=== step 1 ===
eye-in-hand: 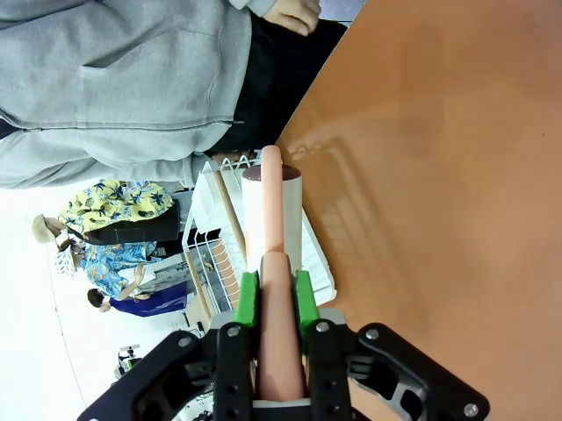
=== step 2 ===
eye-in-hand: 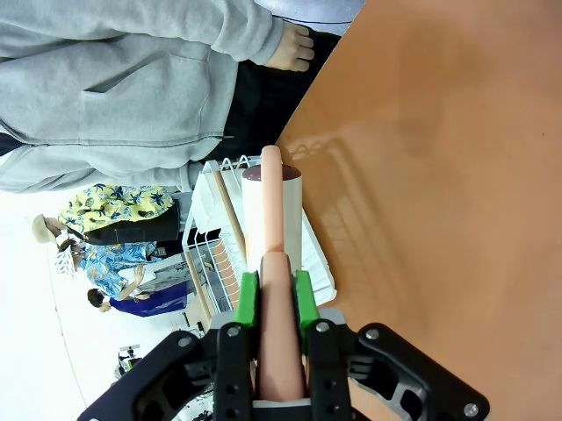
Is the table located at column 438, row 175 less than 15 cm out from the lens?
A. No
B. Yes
A.
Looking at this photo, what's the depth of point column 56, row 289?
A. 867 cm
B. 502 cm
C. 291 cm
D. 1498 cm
B.
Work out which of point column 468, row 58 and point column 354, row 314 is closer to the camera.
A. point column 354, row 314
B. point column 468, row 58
B.
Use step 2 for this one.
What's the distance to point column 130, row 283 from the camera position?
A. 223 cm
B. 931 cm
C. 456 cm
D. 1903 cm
A.
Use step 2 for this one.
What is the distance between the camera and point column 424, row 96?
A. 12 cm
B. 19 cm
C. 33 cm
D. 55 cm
C.
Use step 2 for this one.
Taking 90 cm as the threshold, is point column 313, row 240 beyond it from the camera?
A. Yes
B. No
B.
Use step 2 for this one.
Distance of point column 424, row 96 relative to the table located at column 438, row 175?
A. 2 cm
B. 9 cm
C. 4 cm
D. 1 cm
B.
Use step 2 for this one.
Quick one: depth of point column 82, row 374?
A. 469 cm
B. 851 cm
A.
